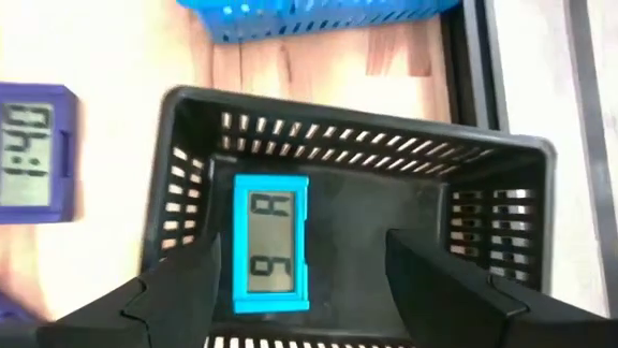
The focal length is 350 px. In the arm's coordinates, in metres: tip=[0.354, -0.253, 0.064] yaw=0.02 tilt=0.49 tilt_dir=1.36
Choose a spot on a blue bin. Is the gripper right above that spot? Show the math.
Blue bin: pixel (244, 20)
Where the gripper would land: (286, 246)
Gap right in the picture: about -0.021 m
Gap up in the picture: about 0.095 m
Picture right, in the arm's axes = (cos(yaw), sin(yaw)) = (cos(0.02), sin(0.02)) = (1.000, 0.020)
Picture up, in the arm's axes = (-sin(yaw), cos(yaw)) = (-0.020, 1.000)
Move = gap right * picture right + gap up * picture up = -0.021 * (1.000, 0.020) + 0.095 * (-0.020, 1.000) = (-0.023, 0.095) m
Goal = tip + move = (0.354, -0.253) + (-0.023, 0.095) = (0.331, -0.158) m
Distance to move = sqrt((-0.023)^2 + 0.095^2) = 0.098 m
Lined up (within 0.02 m)? 0.098 >= 0.02, so no
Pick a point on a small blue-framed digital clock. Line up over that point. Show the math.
Small blue-framed digital clock: pixel (270, 194)
Where the gripper would land: (286, 246)
Gap right in the picture: about -0.007 m
Gap up in the picture: about 0.023 m
Picture right, in the arm's axes = (cos(yaw), sin(yaw)) = (cos(0.02), sin(0.02)) = (1.000, 0.020)
Picture up, in the arm's axes = (-sin(yaw), cos(yaw)) = (-0.020, 1.000)
Move = gap right * picture right + gap up * picture up = -0.007 * (1.000, 0.020) + 0.023 * (-0.020, 1.000) = (-0.007, 0.023) m
Goal = tip + move = (0.354, -0.253) + (-0.007, 0.023) = (0.347, -0.230) m
Distance to move = sqrt((-0.007)^2 + 0.023^2) = 0.024 m
Lined up to begin with (within 0.02 m)? 0.024 >= 0.02, so no
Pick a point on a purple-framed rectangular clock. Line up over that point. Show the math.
Purple-framed rectangular clock: pixel (27, 146)
Where the gripper would land: (286, 246)
Gap right in the picture: about -0.115 m
Gap up in the picture: about 0.043 m
Picture right, in the arm's axes = (cos(yaw), sin(yaw)) = (cos(0.02), sin(0.02)) = (1.000, 0.020)
Picture up, in the arm's axes = (-sin(yaw), cos(yaw)) = (-0.020, 1.000)
Move = gap right * picture right + gap up * picture up = -0.115 * (1.000, 0.020) + 0.043 * (-0.020, 1.000) = (-0.116, 0.041) m
Goal = tip + move = (0.354, -0.253) + (-0.116, 0.041) = (0.238, -0.212) m
Distance to move = sqrt((-0.116)^2 + 0.041^2) = 0.123 m
Lined up to begin with (within 0.02 m)? 0.123 >= 0.02, so no
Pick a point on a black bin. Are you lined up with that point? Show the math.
Black bin: pixel (452, 182)
Where the gripper would land: (286, 246)
Gap right in the picture: about 0.090 m
Gap up in the picture: about 0.032 m
Picture right, in the arm's axes = (cos(yaw), sin(yaw)) = (cos(0.02), sin(0.02)) = (1.000, 0.020)
Picture up, in the arm's axes = (-sin(yaw), cos(yaw)) = (-0.020, 1.000)
Move = gap right * picture right + gap up * picture up = 0.090 * (1.000, 0.020) + 0.032 * (-0.020, 1.000) = (0.089, 0.034) m
Goal = tip + move = (0.354, -0.253) + (0.089, 0.034) = (0.443, -0.219) m
Distance to move = sqrt(0.089^2 + 0.034^2) = 0.095 m
Lined up (within 0.02 m)? 0.095 >= 0.02, so no
